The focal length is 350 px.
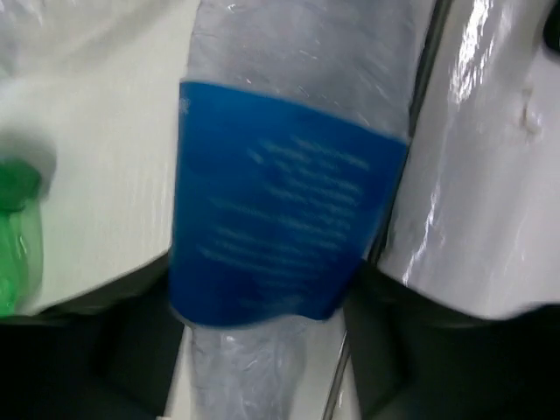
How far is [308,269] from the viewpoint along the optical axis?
0.103m

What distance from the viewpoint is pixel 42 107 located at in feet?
0.484

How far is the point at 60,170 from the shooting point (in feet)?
0.502

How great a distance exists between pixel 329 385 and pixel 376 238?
0.077 meters

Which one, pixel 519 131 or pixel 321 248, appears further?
pixel 519 131

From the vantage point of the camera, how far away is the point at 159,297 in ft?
0.347

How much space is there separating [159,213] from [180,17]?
8.1 cm

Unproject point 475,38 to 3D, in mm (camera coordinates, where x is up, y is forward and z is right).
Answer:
(65, 127, 73)

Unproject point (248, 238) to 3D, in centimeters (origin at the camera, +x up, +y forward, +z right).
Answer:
(-0.7, 9.1, -0.8)

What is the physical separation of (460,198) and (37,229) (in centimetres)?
18.8

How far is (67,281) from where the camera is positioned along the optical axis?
0.541ft

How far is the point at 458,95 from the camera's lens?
0.131 m

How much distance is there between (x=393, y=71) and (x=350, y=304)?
89mm

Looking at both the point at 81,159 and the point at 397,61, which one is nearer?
the point at 397,61

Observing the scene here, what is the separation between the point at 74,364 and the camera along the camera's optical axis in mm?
63

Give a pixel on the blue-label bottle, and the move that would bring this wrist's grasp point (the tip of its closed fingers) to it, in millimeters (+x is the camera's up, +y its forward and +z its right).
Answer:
[280,237], offset (10, -56, 6)

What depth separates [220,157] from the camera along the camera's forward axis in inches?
3.18

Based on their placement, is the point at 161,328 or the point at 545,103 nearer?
the point at 161,328
